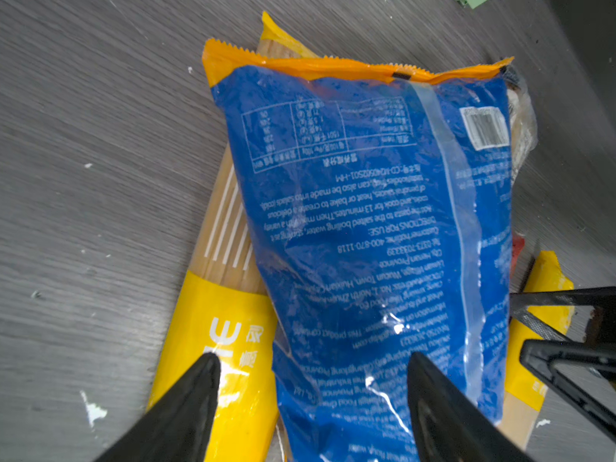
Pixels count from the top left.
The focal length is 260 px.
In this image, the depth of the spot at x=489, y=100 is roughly 14 centimetres.
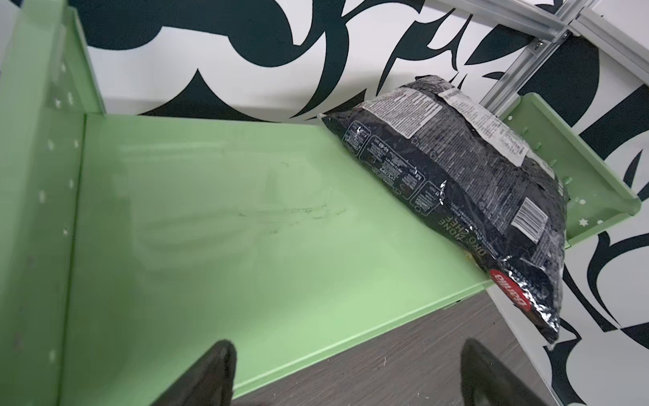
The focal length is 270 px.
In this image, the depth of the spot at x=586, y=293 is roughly 50 centimetres.
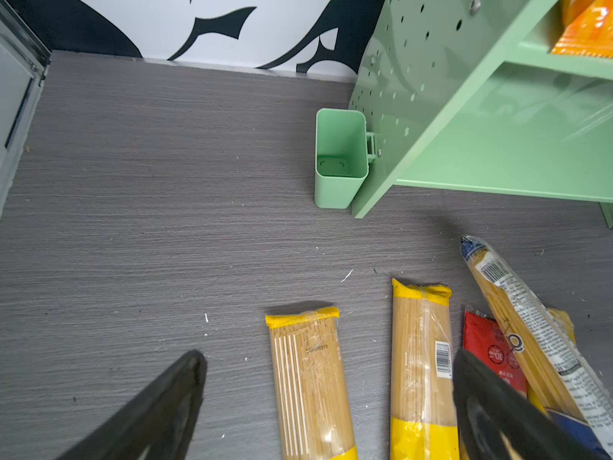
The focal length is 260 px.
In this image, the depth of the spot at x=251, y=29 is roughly 42 centimetres.
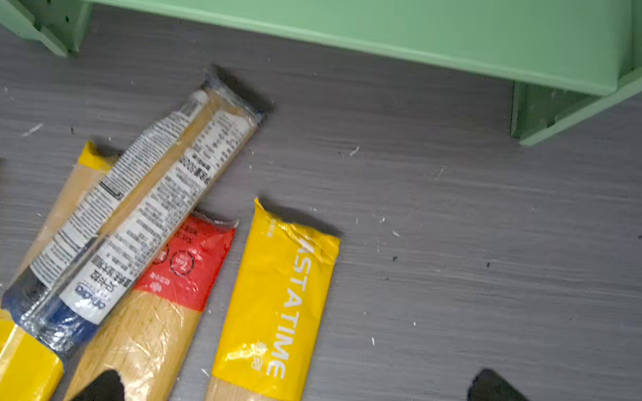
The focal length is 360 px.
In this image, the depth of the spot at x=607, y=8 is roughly 27 centimetres.
